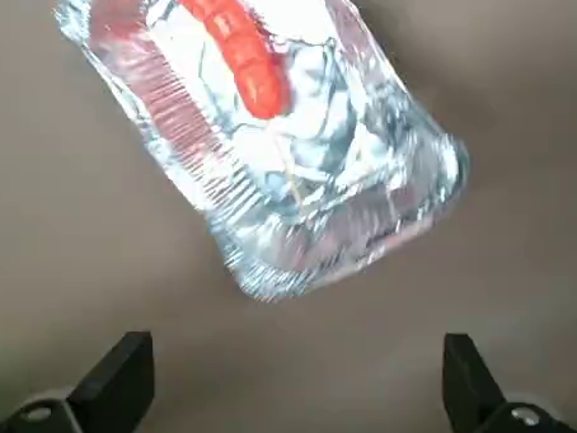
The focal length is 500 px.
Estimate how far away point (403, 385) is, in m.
0.386
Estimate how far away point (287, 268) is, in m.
0.320
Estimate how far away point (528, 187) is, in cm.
32.4
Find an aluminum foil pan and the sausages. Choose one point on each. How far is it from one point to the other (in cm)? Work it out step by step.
Aluminum foil pan: at (338, 175), depth ~ 32.1 cm
Sausages: at (230, 42), depth ~ 29.9 cm
Difference in the image plane ~ 10.4 cm
Depth difference = 32.1 - 29.9 = 2.2 cm
Distance = sqrt(difference in the image plane**2 + depth difference**2) = sqrt(10.4**2 + 2.2**2) = 10.6 cm
